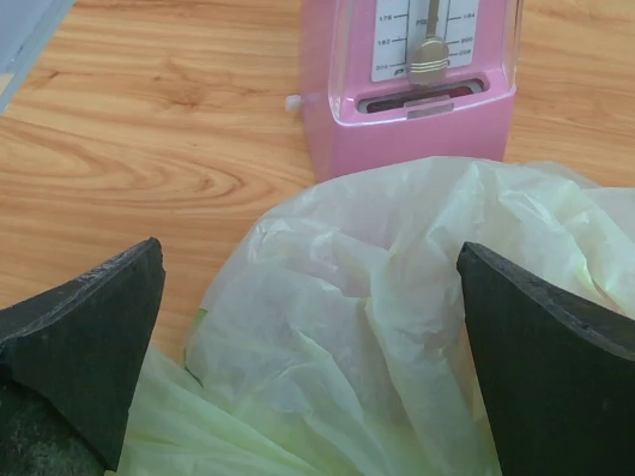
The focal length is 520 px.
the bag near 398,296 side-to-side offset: 2.5 centimeters right
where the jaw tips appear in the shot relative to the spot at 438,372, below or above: above
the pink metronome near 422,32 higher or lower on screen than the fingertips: higher
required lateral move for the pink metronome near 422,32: right
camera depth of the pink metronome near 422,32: 19.6 centimeters
